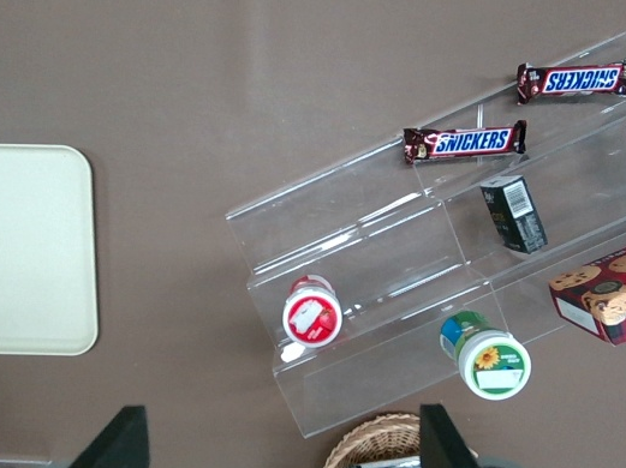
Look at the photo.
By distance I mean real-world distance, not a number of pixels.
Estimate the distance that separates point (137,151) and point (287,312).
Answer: 11.9in or so.
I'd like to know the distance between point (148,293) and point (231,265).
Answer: roughly 4.3in
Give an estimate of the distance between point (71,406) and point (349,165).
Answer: Best guess: 18.4in.
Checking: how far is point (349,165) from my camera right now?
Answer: Around 22.4in.
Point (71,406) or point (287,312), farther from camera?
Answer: Point (71,406) sits farther back.
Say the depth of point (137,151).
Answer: Depth: 22.6in.
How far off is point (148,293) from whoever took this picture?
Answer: Estimated at 23.3in.
